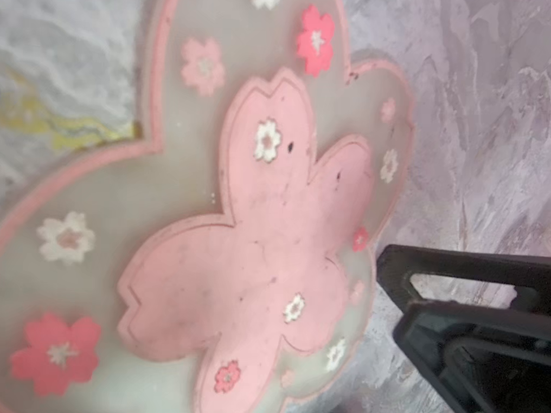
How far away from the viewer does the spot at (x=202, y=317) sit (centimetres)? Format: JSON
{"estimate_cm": 9.6}
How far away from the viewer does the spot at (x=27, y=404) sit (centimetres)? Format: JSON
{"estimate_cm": 6.4}
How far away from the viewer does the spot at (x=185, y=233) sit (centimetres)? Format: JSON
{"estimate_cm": 8.5}
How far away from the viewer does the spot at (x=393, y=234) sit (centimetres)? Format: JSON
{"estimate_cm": 17.5}
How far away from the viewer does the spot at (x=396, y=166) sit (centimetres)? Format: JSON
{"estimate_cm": 15.8}
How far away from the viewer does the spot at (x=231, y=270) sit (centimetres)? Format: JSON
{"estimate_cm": 10.0}
